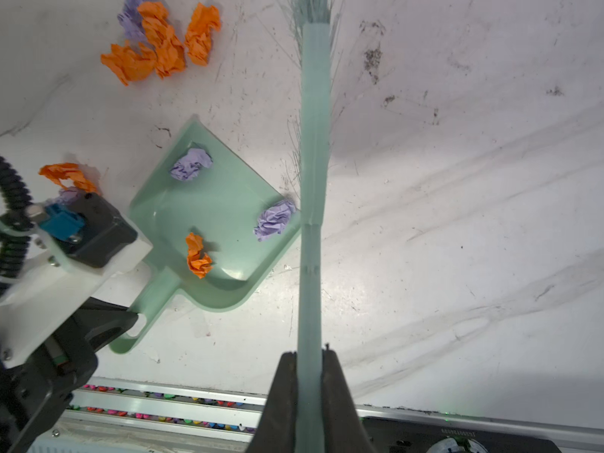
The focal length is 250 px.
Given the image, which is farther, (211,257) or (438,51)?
(211,257)

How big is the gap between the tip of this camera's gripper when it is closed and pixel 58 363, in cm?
16.4

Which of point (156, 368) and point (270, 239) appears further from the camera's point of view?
point (156, 368)

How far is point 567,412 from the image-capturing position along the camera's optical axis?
0.838 feet

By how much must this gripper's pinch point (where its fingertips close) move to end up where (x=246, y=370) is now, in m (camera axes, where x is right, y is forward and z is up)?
(-0.063, 0.195, -0.103)

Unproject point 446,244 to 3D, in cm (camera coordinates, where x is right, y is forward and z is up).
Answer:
(13.8, 24.2, -1.6)

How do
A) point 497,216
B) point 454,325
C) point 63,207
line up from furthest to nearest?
point 454,325 → point 497,216 → point 63,207

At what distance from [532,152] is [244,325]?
1.043 feet

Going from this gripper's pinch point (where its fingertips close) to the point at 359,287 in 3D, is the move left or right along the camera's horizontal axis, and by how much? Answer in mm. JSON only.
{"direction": "right", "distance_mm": 58}

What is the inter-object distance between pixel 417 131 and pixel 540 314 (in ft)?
0.666

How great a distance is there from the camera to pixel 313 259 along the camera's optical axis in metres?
0.096

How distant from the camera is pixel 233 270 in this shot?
0.892ft

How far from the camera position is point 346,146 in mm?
237

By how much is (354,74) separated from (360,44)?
0.023 metres

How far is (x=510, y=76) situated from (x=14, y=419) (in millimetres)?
415

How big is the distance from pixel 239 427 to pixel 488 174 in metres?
0.373

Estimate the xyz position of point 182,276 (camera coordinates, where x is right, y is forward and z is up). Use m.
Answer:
(-0.120, 0.259, -0.047)

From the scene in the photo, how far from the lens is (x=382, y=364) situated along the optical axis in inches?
10.64

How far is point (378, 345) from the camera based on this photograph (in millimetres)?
267

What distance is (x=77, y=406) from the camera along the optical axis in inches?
13.09

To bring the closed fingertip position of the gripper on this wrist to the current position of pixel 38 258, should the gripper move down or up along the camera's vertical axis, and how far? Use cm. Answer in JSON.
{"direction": "up", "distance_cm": 3.1}

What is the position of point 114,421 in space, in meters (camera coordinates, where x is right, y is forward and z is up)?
(-0.234, 0.328, -0.228)

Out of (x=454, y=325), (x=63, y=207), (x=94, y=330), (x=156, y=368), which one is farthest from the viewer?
(x=156, y=368)

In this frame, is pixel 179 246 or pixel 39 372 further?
pixel 179 246

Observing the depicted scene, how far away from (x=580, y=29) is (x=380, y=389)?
353mm

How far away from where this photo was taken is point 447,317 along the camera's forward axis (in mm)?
253

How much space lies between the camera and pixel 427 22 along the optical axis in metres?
0.212
